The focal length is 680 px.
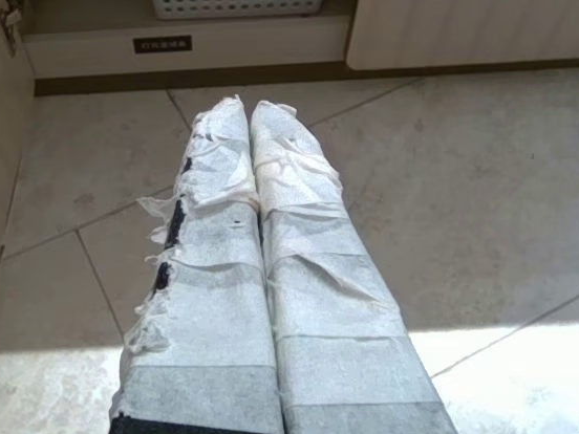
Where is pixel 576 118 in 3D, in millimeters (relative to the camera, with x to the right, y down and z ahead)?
(363, -128, 927)

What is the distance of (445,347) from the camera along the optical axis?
768 millimetres

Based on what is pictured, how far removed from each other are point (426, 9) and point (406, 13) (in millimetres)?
23

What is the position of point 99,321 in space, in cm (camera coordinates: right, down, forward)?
(-21.3, 11.6, 75.1)

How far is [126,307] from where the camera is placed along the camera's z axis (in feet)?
2.496

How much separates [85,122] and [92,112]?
18mm

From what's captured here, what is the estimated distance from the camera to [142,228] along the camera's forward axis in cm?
80.7

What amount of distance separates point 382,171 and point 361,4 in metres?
0.208

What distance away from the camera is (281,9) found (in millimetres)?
870

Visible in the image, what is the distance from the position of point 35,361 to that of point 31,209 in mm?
192

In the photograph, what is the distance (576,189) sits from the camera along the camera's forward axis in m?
0.876

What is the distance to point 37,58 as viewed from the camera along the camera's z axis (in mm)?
816

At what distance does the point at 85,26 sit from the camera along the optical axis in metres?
0.841

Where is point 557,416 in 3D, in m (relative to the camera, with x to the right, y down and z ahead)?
(0.264, 0.199, 0.743)

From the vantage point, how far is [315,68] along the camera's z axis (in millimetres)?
917

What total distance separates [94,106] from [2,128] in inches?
7.19

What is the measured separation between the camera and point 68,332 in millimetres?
741

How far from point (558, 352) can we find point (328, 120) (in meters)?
0.377
